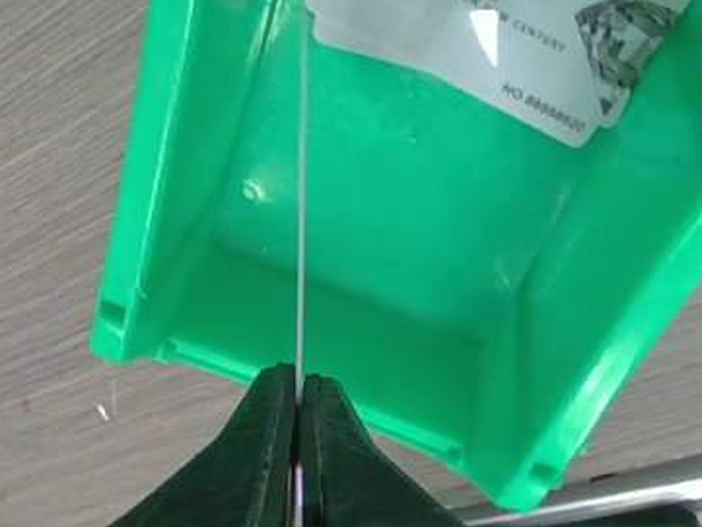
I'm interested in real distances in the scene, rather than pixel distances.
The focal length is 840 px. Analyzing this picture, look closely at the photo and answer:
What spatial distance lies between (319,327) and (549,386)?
0.288ft

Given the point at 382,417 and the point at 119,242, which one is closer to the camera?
the point at 119,242

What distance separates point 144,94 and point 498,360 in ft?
0.476

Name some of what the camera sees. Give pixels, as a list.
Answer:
- thin card (302,209)

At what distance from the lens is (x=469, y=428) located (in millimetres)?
260

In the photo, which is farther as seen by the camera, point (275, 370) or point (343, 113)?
point (343, 113)

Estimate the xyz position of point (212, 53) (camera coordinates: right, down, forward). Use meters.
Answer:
(-0.030, -0.045, 0.180)

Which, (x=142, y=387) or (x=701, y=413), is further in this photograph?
(x=142, y=387)

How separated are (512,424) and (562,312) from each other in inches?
1.33

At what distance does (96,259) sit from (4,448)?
0.422 feet

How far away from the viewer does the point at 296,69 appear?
0.796ft

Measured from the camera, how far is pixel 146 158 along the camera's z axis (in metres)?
0.177

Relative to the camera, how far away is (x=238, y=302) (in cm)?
26.9

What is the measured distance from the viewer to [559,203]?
25.2cm

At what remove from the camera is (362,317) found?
0.281 meters

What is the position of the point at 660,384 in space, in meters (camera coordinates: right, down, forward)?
(0.104, 0.041, 0.286)

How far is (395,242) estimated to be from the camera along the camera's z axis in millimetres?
271

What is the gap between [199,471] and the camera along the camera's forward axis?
0.307 feet
